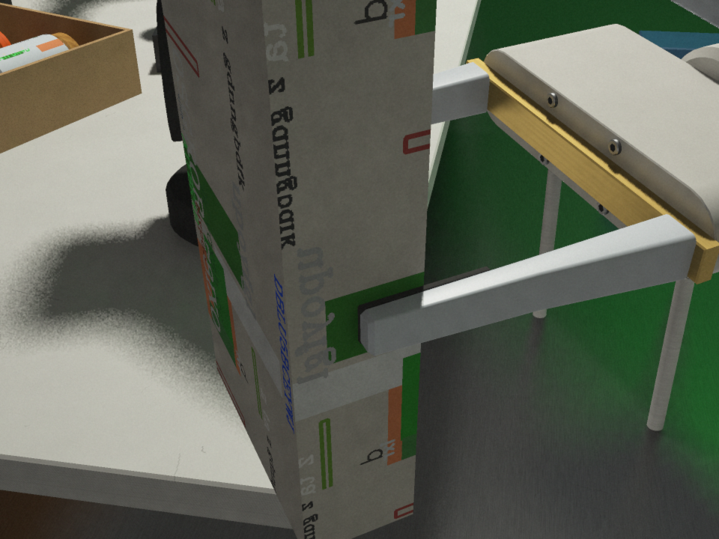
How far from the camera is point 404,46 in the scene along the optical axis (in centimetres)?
18.8

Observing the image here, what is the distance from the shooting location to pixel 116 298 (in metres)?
0.66

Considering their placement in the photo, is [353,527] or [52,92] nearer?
[353,527]

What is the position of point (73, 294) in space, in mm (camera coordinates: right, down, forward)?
(-215, 19, 669)

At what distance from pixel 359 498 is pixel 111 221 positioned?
0.55 metres

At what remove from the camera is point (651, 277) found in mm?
248

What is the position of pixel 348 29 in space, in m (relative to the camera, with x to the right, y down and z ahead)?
(-0.002, -0.048, 0.180)

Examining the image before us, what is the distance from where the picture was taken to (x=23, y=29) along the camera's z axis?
109.3 cm

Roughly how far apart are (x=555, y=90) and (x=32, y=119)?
0.74m

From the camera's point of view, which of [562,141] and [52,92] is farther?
[52,92]

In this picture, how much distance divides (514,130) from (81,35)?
84.8 centimetres

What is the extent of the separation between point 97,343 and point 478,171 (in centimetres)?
195.8

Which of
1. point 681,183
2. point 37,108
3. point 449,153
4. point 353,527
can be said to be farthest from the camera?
point 449,153

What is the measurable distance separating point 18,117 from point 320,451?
2.483 ft

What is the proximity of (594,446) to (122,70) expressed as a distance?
1.00m

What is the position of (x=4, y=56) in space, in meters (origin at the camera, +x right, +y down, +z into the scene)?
(-0.376, -0.225, 0.941)

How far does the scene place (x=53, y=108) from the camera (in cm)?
93.5

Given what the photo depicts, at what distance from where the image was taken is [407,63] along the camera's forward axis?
19.1cm

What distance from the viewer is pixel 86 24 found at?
1027 mm

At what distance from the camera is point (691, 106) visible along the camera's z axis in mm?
288

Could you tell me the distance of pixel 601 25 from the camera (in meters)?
3.66

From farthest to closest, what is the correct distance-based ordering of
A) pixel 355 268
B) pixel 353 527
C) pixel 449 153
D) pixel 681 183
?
pixel 449 153 > pixel 353 527 > pixel 681 183 > pixel 355 268
